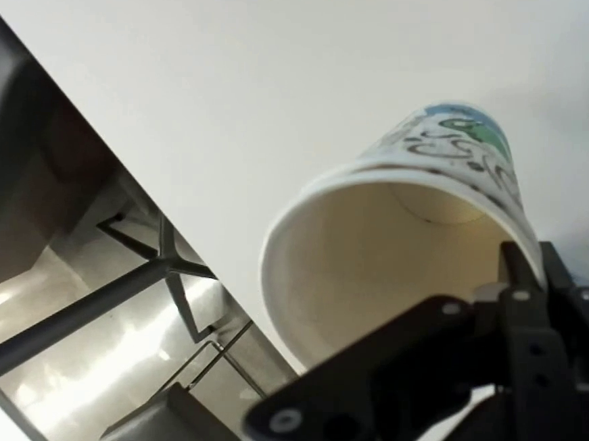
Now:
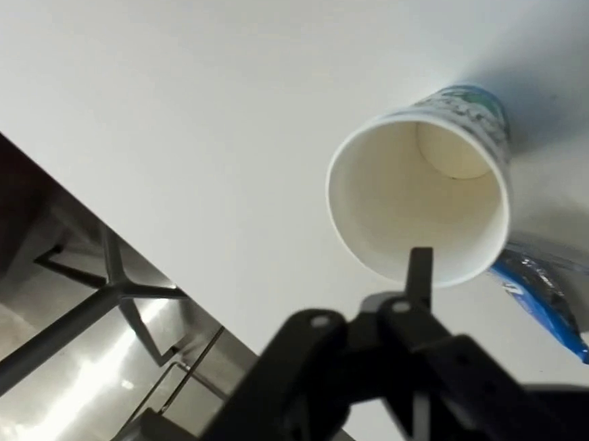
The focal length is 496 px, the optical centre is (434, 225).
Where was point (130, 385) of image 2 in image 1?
[167, 356]
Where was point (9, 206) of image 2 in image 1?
[82, 171]
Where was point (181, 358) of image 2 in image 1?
[216, 337]
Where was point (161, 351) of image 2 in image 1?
[199, 328]
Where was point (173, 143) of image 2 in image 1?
[221, 122]
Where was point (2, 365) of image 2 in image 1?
[55, 317]
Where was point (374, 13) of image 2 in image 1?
[439, 4]
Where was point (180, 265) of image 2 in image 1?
[213, 247]
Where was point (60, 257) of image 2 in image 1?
[120, 225]
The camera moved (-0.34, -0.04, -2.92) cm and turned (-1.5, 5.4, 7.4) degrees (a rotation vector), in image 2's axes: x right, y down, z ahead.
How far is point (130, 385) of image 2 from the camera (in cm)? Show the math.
Match in image 1: (167, 356)
Lens distortion: small
Without the rotation = (167, 356) rotated by (1.5, -5.4, -7.4) degrees = (126, 387)
Parallax in x = 126 − 130 = -4 px, too small to triangulate
Depth ≈ 189.8 cm
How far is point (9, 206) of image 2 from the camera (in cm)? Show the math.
Match in image 1: (82, 171)
Lens distortion: small
Without the rotation = (82, 171) rotated by (1.5, -5.4, -7.4) degrees = (0, 206)
Parallax in x = 0 − 9 = -9 px, too small to triangulate
Depth ≈ 144.2 cm
